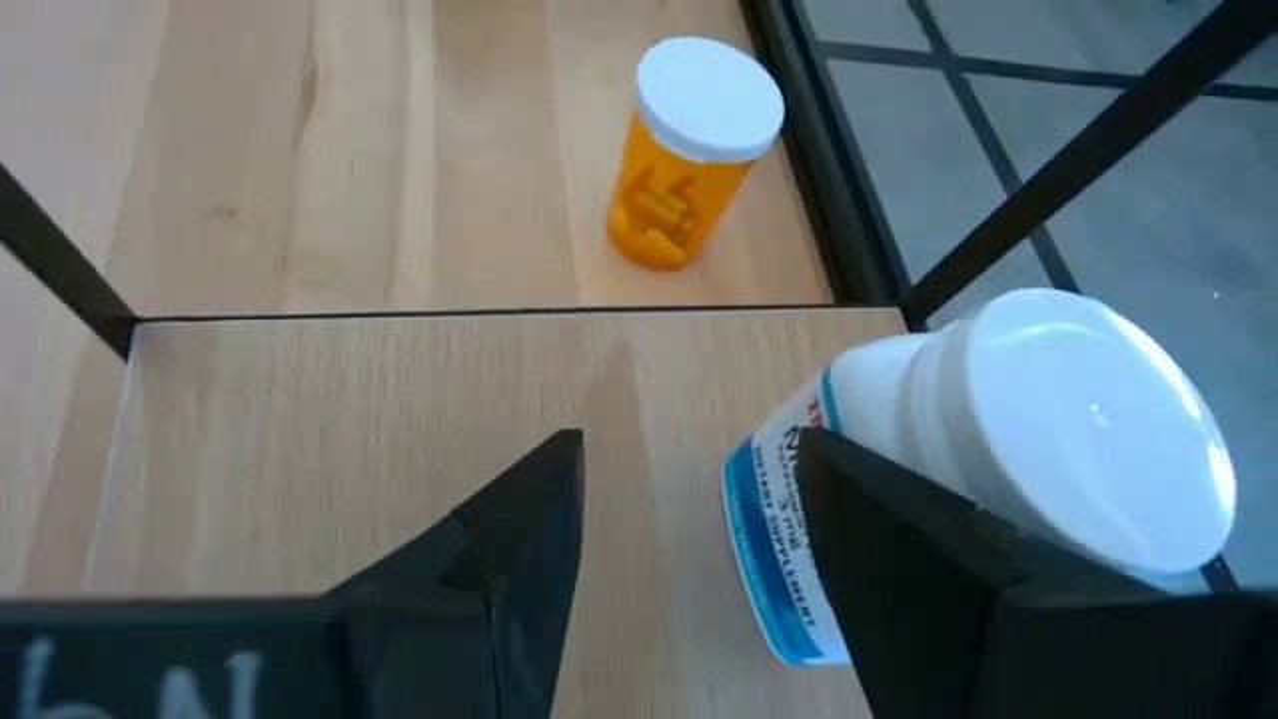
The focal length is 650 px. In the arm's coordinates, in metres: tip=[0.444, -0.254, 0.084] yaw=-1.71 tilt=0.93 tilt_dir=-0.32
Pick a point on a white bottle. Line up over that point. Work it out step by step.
White bottle: pixel (1031, 406)
Spot straight below the gripper: (641, 536)
Gap right in the picture ≈ 0.028 m
Gap up in the picture ≈ -0.005 m (measured in the arm's xy plane; from this camera angle, the point appears above the landing spot)
Picture right, in the arm's axes = (cos(yaw), sin(yaw)) = (cos(-1.71), sin(-1.71)) = (-0.139, -0.990)
Picture up, in the arm's axes = (-sin(yaw), cos(yaw)) = (0.990, -0.139)
Move = gap right × picture right + gap up × picture up = 0.028 × (-0.139, -0.990) + (-0.005) × (0.990, -0.139) = (-0.009, -0.027) m
Goal = tip + move = (0.444, -0.254) + (-0.009, -0.027) = (0.435, -0.281) m
Length of the move = √((-0.009)² + (-0.027)²) = 0.028 m
Lined up already (within 0.02 m)? 0.028 ≥ 0.02, so no
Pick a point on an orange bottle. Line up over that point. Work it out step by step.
Orange bottle: pixel (707, 116)
Spot straight below the gripper: (641, 536)
Gap right in the picture ≈ 0.012 m
Gap up in the picture ≈ 0.113 m
Picture right, in the arm's axes = (cos(yaw), sin(yaw)) = (cos(-1.71), sin(-1.71)) = (-0.139, -0.990)
Picture up, in the arm's axes = (-sin(yaw), cos(yaw)) = (0.990, -0.139)
Move = gap right × picture right + gap up × picture up = 0.012 × (-0.139, -0.990) + 0.113 × (0.990, -0.139) = (0.110, -0.028) m
Goal = tip + move = (0.444, -0.254) + (0.110, -0.028) = (0.554, -0.282) m
Length of the move = √(0.110² + (-0.028)²) = 0.114 m
Lined up already (within 0.02 m)? 0.114 ≥ 0.02, so no
